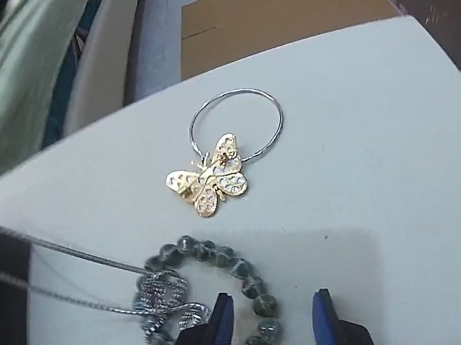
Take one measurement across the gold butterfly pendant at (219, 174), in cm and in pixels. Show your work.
Real size ≈ 3.5 cm
Opposite edges: (183, 199), (241, 159)
Size in pixels = √((241 - 183)² + (199 - 159)²) = 70 px
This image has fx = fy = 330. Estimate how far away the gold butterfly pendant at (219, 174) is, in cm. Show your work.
Distance from the camera = focal length × real size / size in pixels = 330 × 3.5 / 70 = 16.5 cm
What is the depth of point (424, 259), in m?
0.12
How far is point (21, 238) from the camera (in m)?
0.17
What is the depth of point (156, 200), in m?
0.16
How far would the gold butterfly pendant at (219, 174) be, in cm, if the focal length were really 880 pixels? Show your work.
Distance from the camera = focal length × real size / size in pixels = 880 × 3.5 / 70 = 44.0 cm
